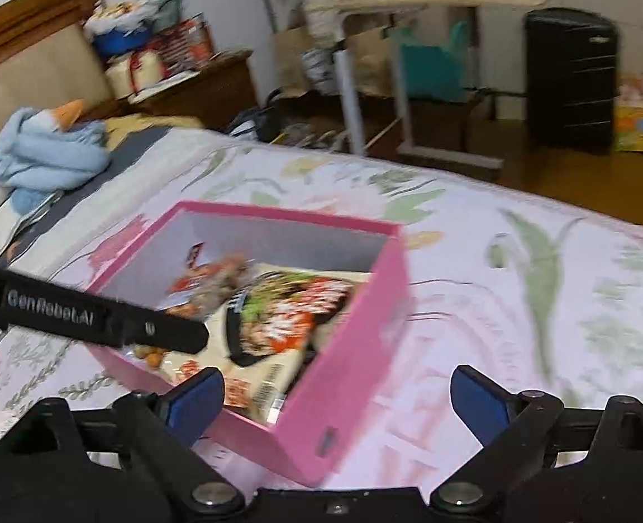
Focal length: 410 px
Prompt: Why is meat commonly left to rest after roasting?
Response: Resting allows the juices to redistribute, so that the meat stays moist when it is carved.

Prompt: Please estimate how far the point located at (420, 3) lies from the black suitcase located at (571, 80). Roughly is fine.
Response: 0.77 m

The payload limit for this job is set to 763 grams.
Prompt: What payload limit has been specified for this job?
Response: 763 grams.

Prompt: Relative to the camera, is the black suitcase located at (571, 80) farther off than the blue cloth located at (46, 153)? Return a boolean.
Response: True

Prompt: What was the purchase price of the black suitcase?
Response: The photo cannot show that.

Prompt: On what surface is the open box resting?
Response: It is resting on a bed covered with a floral-patterned spread.

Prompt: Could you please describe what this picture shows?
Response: A robotic gripper is positioned in front of an open pink box holding packaged food on a bed, with furniture and a black suitcase in the background.

